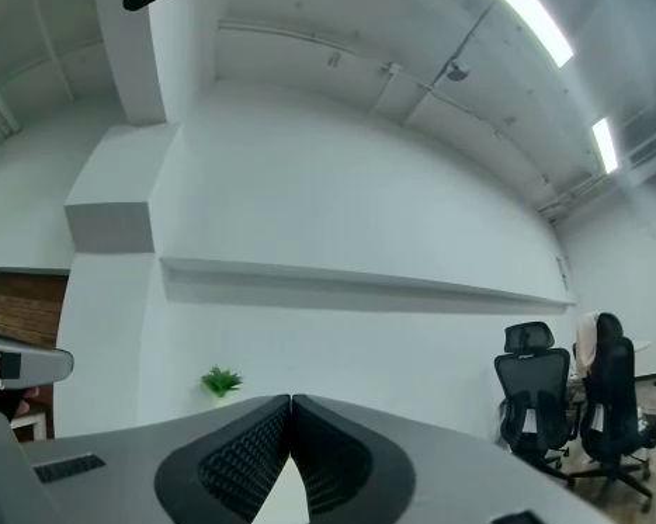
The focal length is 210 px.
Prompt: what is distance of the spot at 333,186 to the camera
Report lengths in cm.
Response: 115.8cm or so.

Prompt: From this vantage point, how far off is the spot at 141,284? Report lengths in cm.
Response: Roughly 62.0cm.

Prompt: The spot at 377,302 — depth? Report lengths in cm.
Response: Its depth is about 114.9cm.

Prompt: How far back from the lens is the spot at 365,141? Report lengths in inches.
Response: Maybe 58.2in.

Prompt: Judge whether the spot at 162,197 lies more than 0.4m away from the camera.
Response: yes

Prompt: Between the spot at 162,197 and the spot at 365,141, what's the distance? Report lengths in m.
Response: The distance is about 1.360m.

